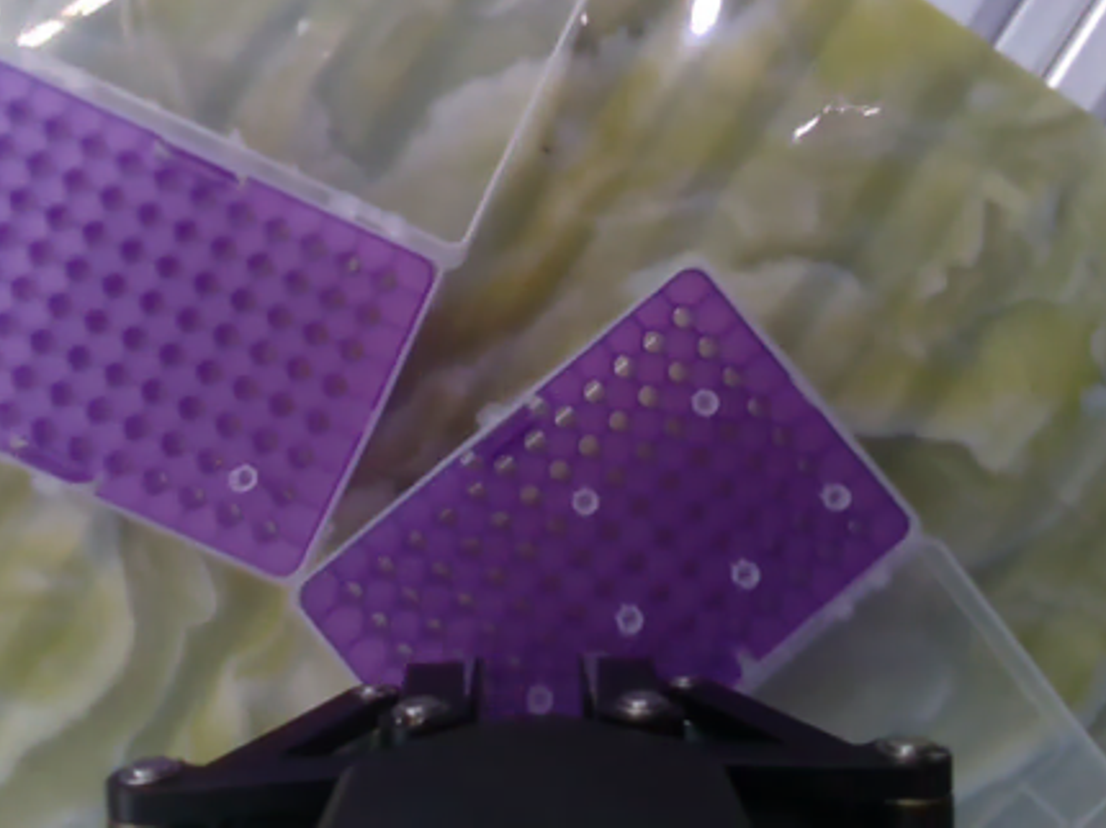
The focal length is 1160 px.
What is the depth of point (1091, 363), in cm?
31.4
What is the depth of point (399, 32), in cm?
31.0
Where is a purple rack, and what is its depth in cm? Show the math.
Pixel: (101, 304)
Edges: (48, 473), (196, 156)
Size in the image = √((196 − 48)² + (473 − 156)²) = 350 px
Real size ≈ 7.8 cm
Distance = focal length × real size / size in the image = 1160 × 7.8 / 350 = 25.9 cm
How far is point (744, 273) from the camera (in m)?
0.311
